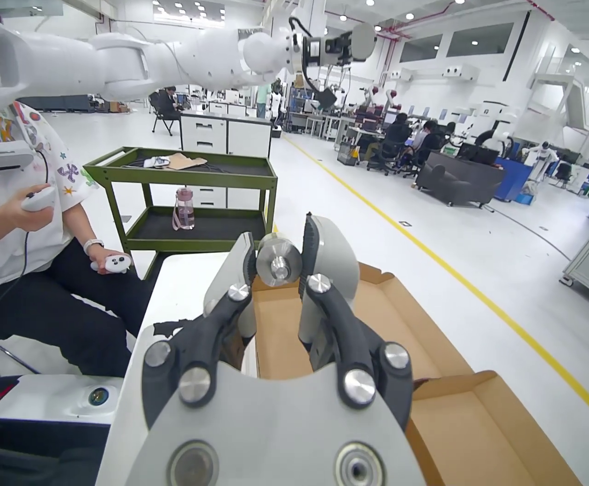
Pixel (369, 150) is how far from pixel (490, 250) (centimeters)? Estimated: 289.9 cm.
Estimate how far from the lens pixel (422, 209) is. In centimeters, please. Maybe 284.8 cm.
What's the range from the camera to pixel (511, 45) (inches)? 147.8 in from the camera.
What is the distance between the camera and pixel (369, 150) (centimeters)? Around 434.9 cm.
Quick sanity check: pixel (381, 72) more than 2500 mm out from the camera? yes
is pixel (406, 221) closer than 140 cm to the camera no
